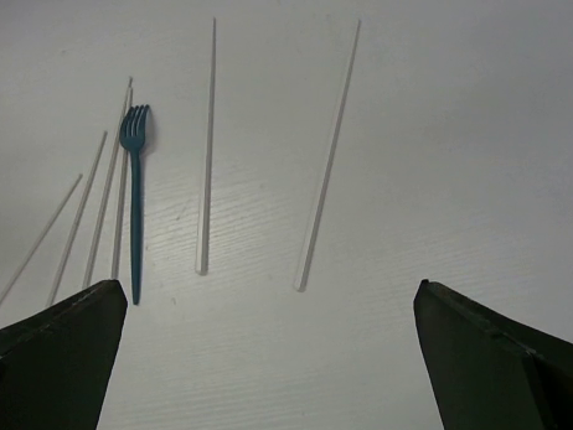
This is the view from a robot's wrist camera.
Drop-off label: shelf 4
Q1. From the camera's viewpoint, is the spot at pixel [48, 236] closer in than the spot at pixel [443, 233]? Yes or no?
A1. No.

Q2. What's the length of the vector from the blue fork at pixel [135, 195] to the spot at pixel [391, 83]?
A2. 0.229 m.

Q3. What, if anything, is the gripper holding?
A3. Nothing; it is open and empty.

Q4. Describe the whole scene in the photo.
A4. A dark blue-green plastic fork and several thin, pale sticks lie on a light surface. Most of the sticks are grouped with the fork on the left, while two lie apart nearer the middle. Two dark gripper fingers reach in from the lower corners.

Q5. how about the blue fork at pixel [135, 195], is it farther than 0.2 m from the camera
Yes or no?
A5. Yes.

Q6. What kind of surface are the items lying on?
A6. They are lying on a plain, whitish flat surface.

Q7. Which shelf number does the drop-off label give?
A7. Shelf 4

